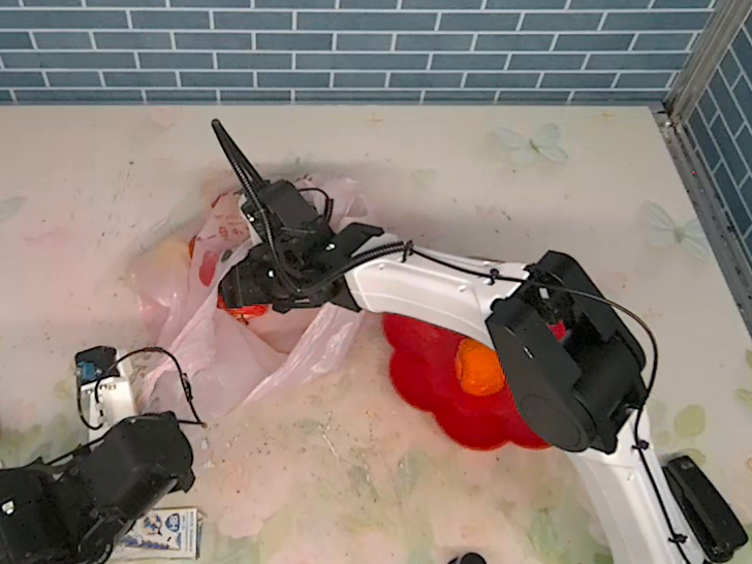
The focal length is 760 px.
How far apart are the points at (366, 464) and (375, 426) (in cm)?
4.6
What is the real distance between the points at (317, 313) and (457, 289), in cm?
24.1
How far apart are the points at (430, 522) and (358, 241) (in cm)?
33.9
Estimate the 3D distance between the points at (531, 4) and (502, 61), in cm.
11.1
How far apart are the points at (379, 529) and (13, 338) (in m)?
0.504
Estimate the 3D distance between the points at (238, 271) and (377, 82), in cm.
49.5
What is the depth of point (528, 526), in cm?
83.2
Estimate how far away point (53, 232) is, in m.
1.075
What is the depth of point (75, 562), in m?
0.555
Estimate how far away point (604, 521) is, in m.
0.635
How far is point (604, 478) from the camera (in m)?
0.592
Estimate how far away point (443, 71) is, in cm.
122.2
